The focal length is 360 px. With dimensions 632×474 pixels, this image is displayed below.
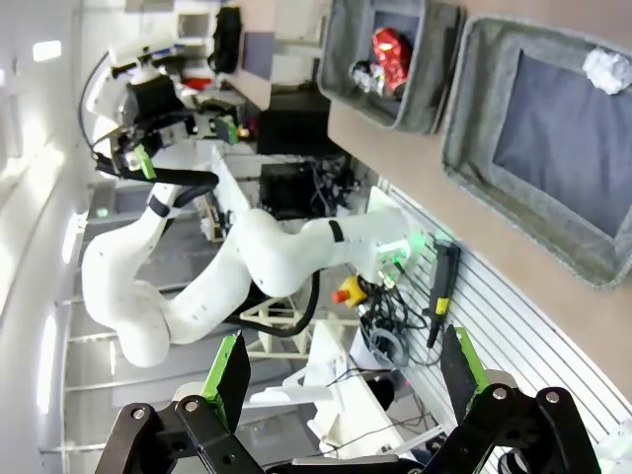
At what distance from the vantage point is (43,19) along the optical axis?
2555 millimetres

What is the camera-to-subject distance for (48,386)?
7.575ft

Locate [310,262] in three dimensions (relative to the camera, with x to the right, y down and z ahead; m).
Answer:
(-0.009, 0.033, 0.757)

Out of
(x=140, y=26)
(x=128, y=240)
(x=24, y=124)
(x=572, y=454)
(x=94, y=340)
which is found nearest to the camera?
(x=572, y=454)

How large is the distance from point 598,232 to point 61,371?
3.741 metres

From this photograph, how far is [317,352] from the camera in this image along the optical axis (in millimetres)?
1216

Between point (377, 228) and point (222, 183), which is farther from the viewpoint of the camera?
point (222, 183)

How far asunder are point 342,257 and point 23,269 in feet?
9.680

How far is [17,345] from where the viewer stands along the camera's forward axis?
78.64 inches

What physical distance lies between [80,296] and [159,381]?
1.414 m

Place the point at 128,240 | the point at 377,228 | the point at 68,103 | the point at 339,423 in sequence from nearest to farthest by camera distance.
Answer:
the point at 128,240 < the point at 377,228 < the point at 339,423 < the point at 68,103

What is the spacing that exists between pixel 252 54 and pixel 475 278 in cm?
164.4

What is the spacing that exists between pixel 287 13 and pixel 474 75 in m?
3.351

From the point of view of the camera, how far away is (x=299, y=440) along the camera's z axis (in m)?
2.604

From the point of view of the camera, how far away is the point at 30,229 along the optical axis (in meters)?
2.568

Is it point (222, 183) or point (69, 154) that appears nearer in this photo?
point (222, 183)

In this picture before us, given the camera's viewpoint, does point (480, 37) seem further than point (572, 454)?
Yes

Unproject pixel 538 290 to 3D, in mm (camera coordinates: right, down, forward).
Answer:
(293, 58, 412)

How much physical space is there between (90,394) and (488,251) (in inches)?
136.81

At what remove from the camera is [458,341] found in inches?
4.62

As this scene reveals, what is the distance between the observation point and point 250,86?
1.828 metres

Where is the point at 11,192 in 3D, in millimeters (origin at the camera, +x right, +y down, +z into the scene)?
(-2514, -450, 2224)

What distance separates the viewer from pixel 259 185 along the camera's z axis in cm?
278.4
